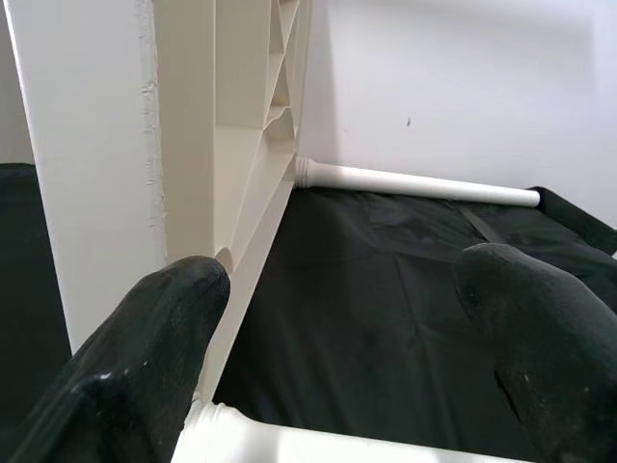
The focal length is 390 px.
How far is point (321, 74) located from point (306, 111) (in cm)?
4.9

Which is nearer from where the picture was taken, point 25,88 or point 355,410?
point 25,88

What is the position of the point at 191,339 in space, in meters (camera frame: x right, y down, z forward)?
(-0.023, 0.022, 0.078)

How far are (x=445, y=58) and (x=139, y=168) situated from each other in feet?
1.590

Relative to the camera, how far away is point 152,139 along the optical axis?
116 mm

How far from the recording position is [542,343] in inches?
2.66

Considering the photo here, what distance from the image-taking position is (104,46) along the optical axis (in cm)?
10.4

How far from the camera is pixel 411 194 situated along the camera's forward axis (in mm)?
525

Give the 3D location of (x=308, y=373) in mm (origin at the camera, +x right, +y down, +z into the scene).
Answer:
(0, 86, 228)

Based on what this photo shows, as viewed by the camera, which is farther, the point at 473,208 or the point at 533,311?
the point at 473,208

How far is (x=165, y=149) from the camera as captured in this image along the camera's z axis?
11.8cm

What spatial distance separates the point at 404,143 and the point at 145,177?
46.3cm

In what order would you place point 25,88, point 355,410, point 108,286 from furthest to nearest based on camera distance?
point 355,410, point 108,286, point 25,88

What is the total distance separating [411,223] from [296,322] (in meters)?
0.219

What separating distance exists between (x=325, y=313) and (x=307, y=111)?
0.310 metres

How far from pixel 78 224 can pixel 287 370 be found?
0.482 ft

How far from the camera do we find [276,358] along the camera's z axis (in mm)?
238

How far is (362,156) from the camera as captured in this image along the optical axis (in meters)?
0.539

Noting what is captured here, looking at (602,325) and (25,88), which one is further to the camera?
(25,88)

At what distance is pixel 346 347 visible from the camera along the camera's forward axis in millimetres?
255

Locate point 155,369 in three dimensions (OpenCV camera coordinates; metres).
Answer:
(-0.025, 0.023, 0.064)

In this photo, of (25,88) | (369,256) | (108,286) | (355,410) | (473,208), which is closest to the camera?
(25,88)

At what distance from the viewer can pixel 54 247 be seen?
0.439ft
